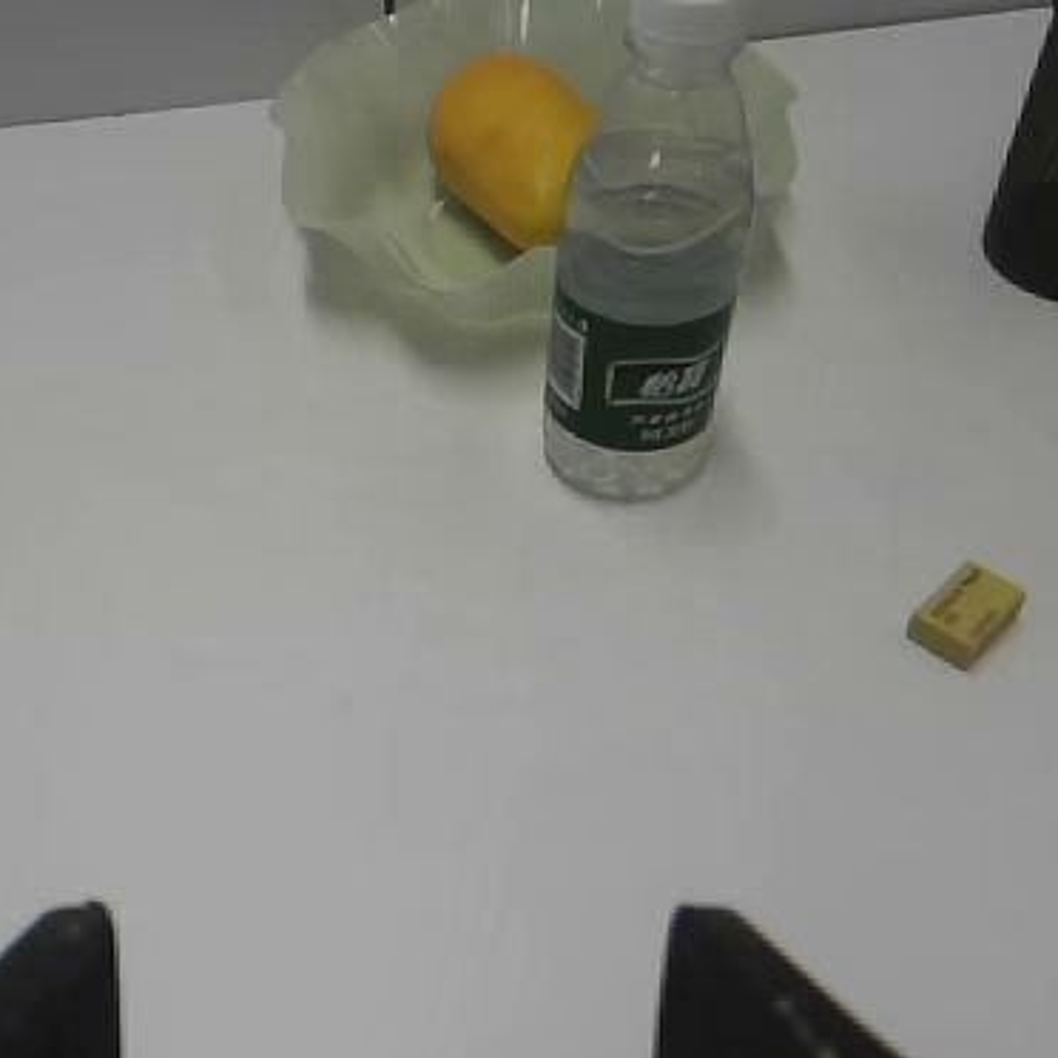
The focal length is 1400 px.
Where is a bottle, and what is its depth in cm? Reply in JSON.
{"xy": [658, 197], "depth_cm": 41.3}
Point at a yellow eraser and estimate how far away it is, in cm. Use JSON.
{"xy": [974, 604], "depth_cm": 44.2}
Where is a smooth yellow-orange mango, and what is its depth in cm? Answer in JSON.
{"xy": [507, 129], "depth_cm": 56.1}
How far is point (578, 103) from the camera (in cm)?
57.7
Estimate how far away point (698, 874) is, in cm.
39.7
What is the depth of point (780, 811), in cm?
40.9
